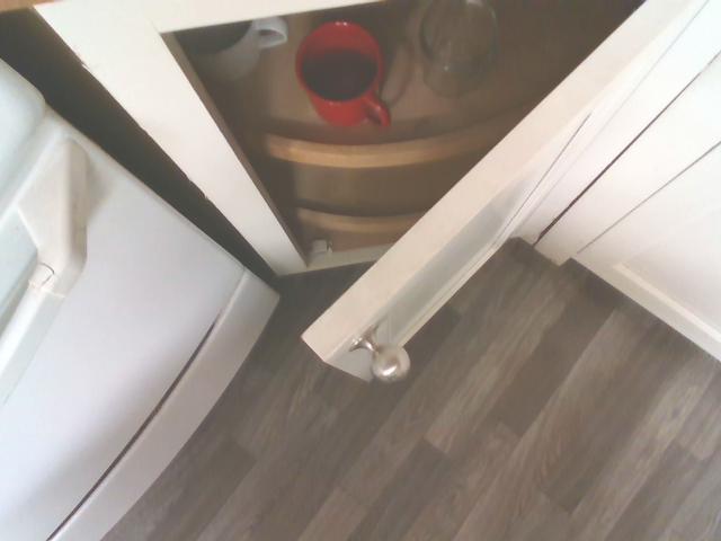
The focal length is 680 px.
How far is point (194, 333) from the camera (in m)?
0.826
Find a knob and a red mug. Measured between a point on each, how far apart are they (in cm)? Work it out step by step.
Knob: at (391, 361), depth ≈ 39.3 cm
Red mug: at (339, 61), depth ≈ 76.1 cm
Offset in the image plane ≈ 28.4 cm
Depth offset = 76.1 - 39.3 = 36.8 cm
Distance = √(offset in the image plane² + depth offset²) = √(28.4² + 36.8²) = 46.5 cm
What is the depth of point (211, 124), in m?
0.517
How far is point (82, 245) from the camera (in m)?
0.506
